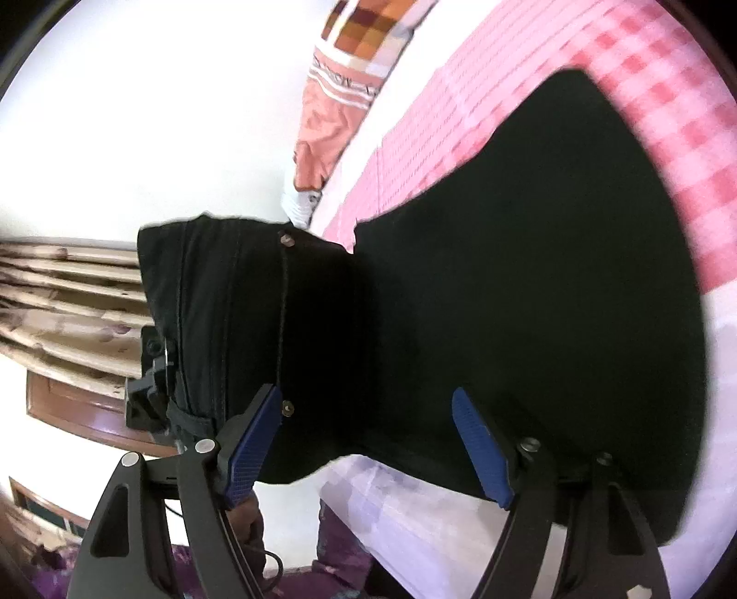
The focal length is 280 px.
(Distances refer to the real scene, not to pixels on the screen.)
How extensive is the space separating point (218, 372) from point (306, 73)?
641 millimetres

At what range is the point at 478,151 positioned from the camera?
16.1cm

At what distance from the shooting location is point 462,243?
6.19 inches

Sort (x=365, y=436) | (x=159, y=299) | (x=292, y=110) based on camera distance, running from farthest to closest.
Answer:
(x=292, y=110) > (x=365, y=436) > (x=159, y=299)

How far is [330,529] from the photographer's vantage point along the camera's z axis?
11.39 inches

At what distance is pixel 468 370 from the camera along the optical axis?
0.145 metres

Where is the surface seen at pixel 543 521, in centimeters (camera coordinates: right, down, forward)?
(4.1, 4.9, 4.3)

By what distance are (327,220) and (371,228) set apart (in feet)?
1.048

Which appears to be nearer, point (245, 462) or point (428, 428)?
point (245, 462)

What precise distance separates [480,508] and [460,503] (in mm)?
17

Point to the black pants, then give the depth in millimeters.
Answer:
(530, 277), 113 millimeters

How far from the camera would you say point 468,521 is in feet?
0.414

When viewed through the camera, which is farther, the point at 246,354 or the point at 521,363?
the point at 246,354

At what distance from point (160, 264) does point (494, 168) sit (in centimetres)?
19.7

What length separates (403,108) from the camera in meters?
0.279

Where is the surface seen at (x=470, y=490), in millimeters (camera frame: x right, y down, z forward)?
(54, 93, 121)

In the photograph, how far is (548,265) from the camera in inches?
4.10

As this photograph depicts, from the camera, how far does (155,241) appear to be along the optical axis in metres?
0.126
